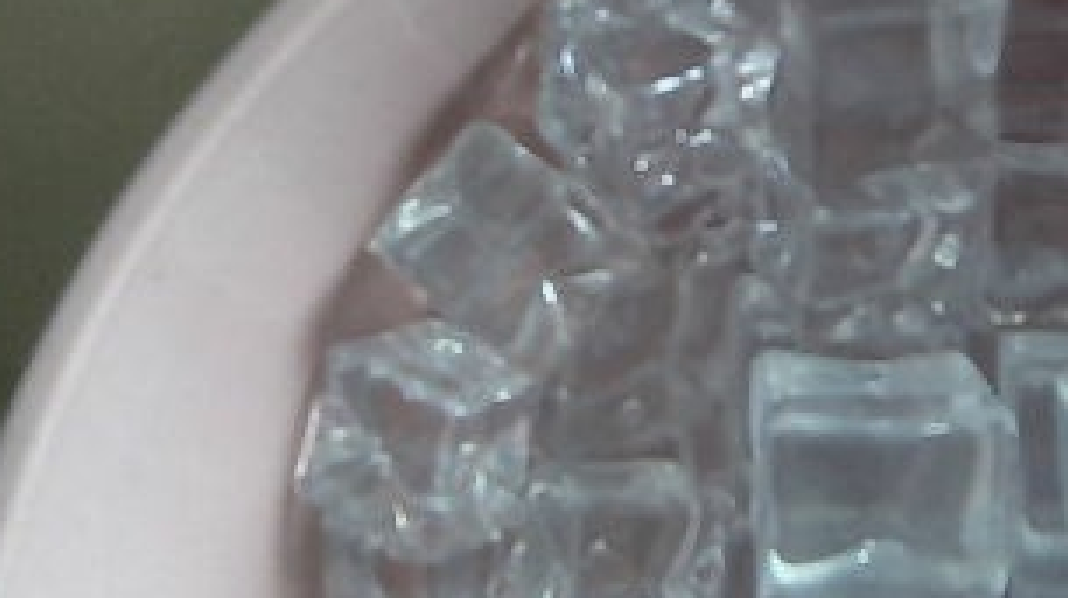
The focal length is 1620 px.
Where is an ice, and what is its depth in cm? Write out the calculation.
Position in the image: (887, 459)
Opposite edges: (754, 487), (1010, 487)
Size in pixels = 1010 - 754 = 256 px
Actual size ≈ 2.6 cm
Distance = focal length · actual size / size in pixels = 1620 · 2.6 / 256 = 16.5 cm
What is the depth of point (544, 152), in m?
0.17
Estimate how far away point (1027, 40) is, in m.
0.17
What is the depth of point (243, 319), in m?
0.15
